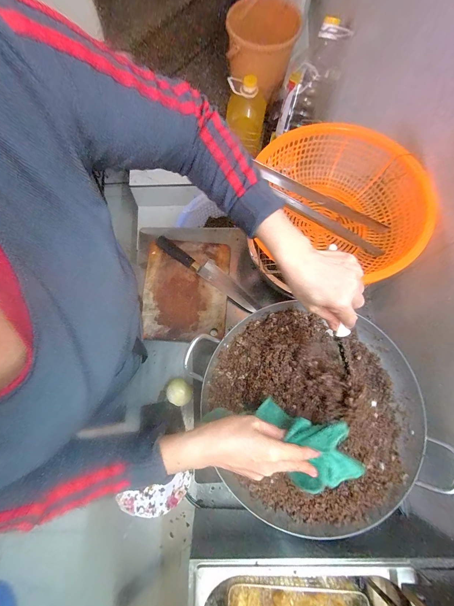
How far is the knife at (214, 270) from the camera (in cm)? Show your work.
Edges: (160, 236), (259, 309)
True size across the view ≈ 31.1 cm
Size in pixels = √((259 - 160)² + (309 - 236)²) = 123 px
Focal length ≈ 250 px
Distance = focal length × true size / size in pixels = 250 × 31.1 / 123 = 63.2 cm
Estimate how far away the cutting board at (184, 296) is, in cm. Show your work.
Edges: (184, 242), (184, 341)
True size across the view ≈ 24.6 cm
Size in pixels = 341 - 242 = 99 px
Distance = focal length × true size / size in pixels = 250 × 24.6 / 99 = 62.1 cm
